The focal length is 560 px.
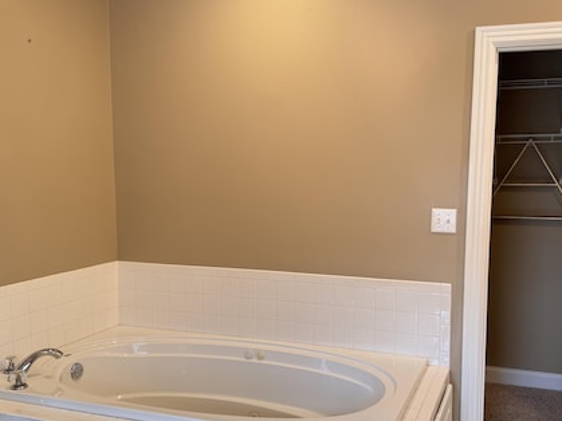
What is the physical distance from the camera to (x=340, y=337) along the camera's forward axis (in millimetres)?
2897

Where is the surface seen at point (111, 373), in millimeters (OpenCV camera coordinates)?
(-897, 870, 3005)

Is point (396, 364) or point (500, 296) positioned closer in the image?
point (396, 364)

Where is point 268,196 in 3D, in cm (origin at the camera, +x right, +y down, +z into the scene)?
(-6, -7, 303)

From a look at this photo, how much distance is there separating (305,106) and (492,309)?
216 centimetres

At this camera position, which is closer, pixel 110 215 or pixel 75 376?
pixel 75 376

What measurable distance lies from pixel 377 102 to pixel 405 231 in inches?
25.7

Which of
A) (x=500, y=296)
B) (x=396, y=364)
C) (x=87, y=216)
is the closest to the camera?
(x=396, y=364)

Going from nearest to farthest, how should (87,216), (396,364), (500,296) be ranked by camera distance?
(396,364) → (87,216) → (500,296)

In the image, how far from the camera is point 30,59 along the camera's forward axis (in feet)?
9.14

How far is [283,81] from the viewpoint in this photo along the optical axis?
9.70 ft

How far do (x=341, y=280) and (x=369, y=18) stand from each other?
1.32 metres

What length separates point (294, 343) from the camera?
9.75 ft

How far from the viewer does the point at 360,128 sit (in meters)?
2.82

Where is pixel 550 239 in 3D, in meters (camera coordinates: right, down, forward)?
(1.87, 0.20, 3.79)

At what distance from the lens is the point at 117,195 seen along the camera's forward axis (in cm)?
336

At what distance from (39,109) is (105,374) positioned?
4.56 ft

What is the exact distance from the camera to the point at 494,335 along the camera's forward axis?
156 inches

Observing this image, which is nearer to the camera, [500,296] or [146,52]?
[146,52]

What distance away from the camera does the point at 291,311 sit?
9.82 ft

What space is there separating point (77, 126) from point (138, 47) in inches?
22.5

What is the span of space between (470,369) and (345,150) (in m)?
1.25

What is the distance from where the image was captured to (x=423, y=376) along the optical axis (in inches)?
101
